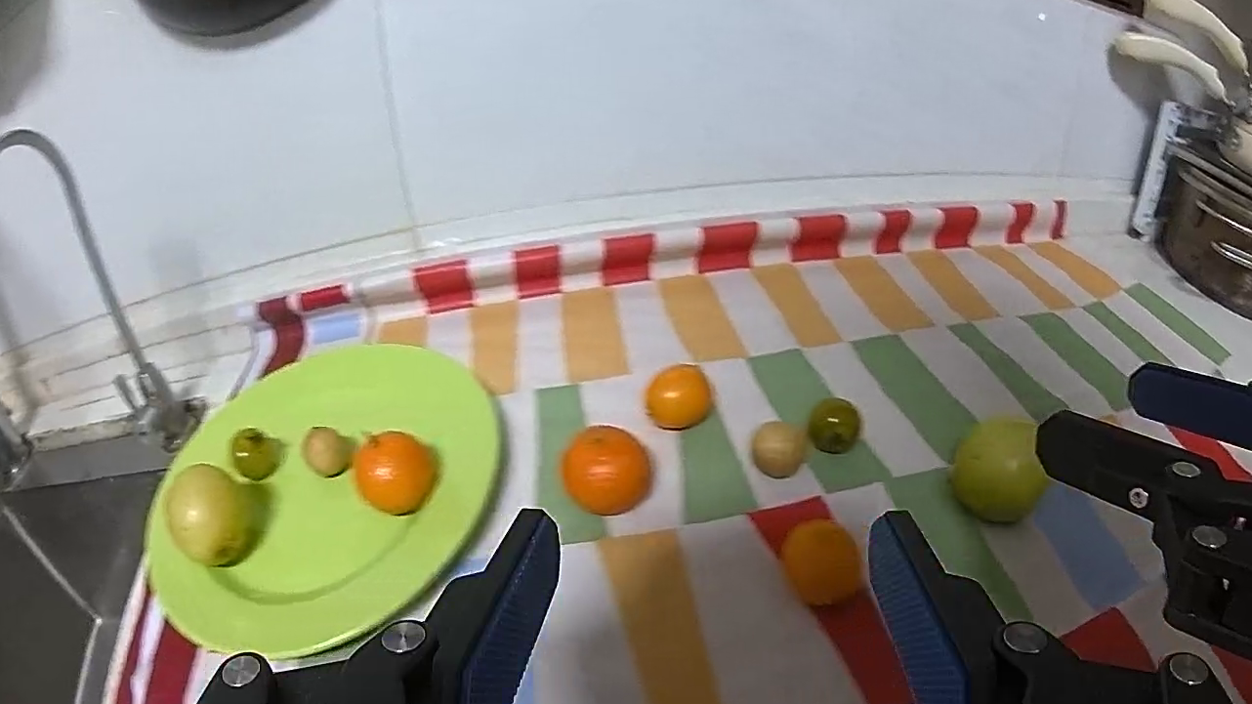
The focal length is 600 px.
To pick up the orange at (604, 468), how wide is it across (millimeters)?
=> 40 mm
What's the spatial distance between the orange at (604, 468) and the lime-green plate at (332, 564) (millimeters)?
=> 142 mm
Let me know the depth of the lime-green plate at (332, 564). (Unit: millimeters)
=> 228 mm
